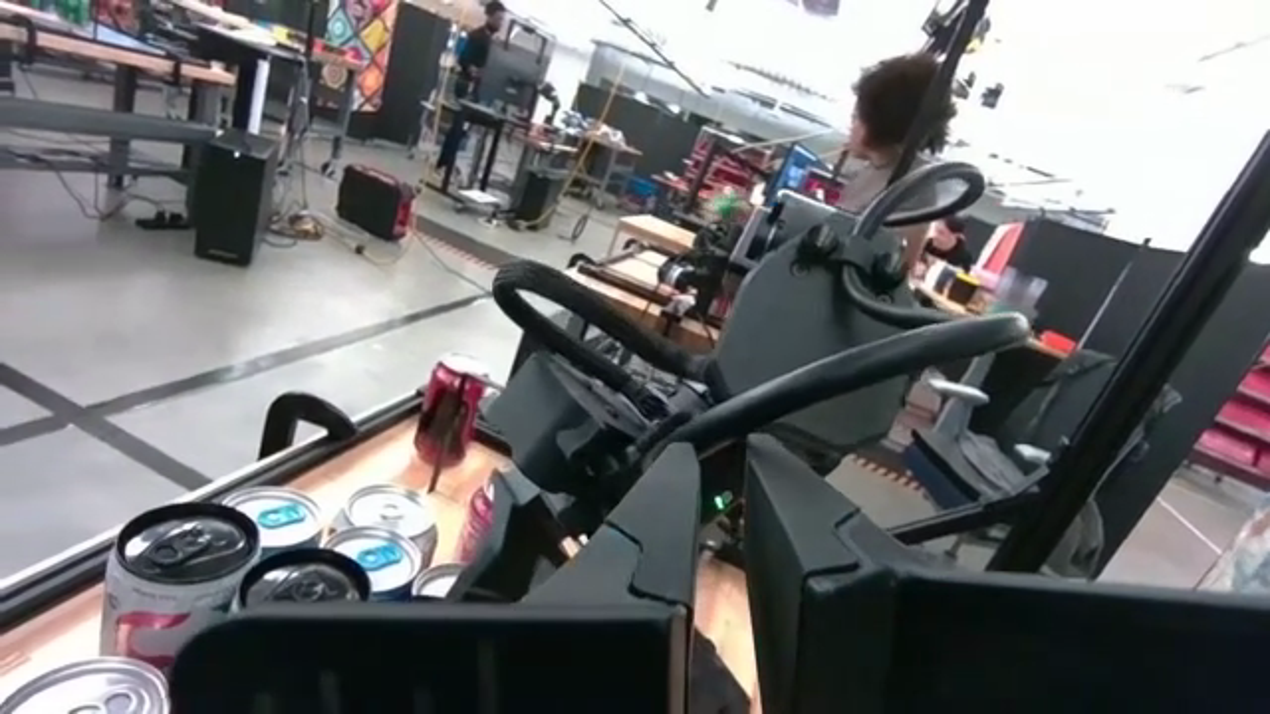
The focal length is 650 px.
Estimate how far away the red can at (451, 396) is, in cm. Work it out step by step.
True span ≈ 13.2 cm
Edge pixels: (434, 463), (463, 356)
Apparent span = √((463 − 434)² + (463 − 356)²) = 111 px
Depth = focal length × true span ÷ apparent span = 650 × 13.2 ÷ 111 = 77.3 cm
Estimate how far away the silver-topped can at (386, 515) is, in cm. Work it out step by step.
True span ≈ 6.0 cm
Edge pixels: (349, 500), (437, 536)
Apparent span = √((437 − 349)² + (536 − 500)²) = 95 px
Depth = focal length × true span ÷ apparent span = 650 × 6.0 ÷ 95 = 41.1 cm
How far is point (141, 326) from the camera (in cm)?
240.5
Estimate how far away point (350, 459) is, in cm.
70.9
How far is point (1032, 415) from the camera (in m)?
3.079
